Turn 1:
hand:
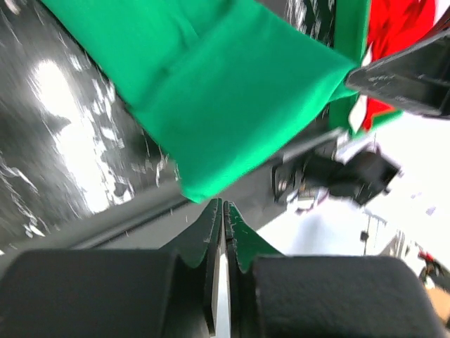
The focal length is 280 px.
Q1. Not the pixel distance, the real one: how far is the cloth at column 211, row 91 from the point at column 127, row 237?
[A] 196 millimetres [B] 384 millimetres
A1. [A]

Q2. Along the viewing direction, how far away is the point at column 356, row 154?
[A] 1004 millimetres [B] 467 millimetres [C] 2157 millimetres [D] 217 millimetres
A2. [B]

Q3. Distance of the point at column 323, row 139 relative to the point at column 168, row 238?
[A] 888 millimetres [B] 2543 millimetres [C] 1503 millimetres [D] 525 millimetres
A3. [D]

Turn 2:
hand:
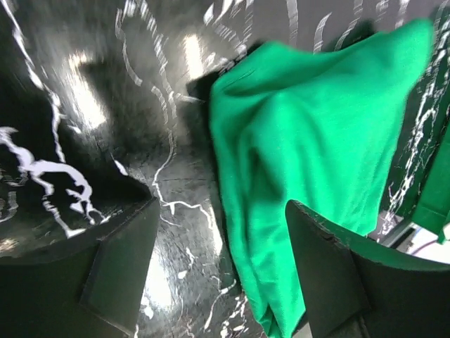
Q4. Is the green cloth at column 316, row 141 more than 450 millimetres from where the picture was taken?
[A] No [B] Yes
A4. [A]

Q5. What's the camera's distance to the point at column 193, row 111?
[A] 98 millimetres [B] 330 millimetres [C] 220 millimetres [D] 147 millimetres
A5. [D]

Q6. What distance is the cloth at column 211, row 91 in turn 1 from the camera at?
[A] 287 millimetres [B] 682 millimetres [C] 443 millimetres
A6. [A]

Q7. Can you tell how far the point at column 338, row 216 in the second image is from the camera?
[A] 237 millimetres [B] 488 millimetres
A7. [A]

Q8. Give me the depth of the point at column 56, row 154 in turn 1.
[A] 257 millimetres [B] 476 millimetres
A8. [A]

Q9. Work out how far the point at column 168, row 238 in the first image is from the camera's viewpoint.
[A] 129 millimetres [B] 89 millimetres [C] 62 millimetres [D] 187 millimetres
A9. [B]

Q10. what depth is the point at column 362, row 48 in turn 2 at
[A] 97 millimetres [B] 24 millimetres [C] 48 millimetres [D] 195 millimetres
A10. [D]

